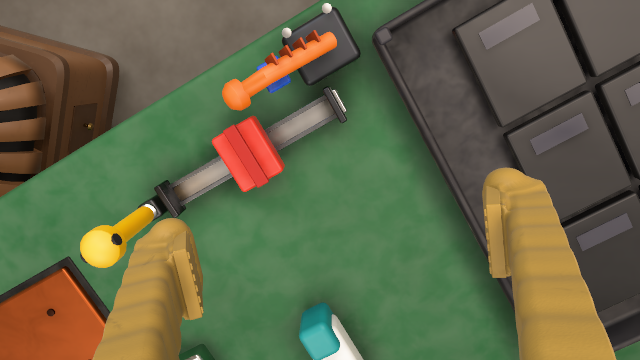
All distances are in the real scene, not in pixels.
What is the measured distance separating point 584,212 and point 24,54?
1197 mm

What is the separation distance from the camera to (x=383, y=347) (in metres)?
0.713

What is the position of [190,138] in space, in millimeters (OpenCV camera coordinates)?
(-182, -58, 647)

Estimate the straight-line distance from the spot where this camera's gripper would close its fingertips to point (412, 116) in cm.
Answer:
40.2

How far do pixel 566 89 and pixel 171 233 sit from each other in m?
0.557

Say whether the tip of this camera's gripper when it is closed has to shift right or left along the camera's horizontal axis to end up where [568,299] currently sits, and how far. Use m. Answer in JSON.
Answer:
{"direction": "right", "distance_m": 0.053}

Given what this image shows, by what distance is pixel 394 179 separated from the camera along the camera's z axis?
25.63 inches

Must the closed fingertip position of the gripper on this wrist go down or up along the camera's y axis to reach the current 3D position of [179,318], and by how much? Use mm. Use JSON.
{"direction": "down", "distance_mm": 30}

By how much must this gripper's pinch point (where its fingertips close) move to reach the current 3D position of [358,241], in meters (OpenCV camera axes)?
(0.047, 0.064, 0.442)

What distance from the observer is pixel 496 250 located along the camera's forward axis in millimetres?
189

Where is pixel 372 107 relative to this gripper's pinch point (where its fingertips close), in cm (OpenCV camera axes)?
(6.2, -12.5, 39.6)

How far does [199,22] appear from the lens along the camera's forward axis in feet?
4.520

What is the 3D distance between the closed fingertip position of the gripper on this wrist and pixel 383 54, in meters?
0.384

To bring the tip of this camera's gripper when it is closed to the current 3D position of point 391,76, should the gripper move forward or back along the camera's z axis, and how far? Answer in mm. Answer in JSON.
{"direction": "forward", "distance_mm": 359}

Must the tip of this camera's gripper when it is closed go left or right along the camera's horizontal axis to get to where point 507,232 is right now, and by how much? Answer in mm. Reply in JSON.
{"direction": "right", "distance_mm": 65}

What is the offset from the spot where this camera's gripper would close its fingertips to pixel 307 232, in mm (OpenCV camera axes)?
(-27, 51, 442)

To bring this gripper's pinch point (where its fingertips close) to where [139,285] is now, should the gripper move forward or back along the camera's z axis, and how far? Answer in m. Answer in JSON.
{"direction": "back", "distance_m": 0.064}

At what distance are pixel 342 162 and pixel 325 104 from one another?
87 mm

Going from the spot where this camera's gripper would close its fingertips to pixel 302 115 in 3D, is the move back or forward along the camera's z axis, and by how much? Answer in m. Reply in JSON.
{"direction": "forward", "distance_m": 0.383}

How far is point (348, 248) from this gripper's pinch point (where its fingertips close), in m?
0.453
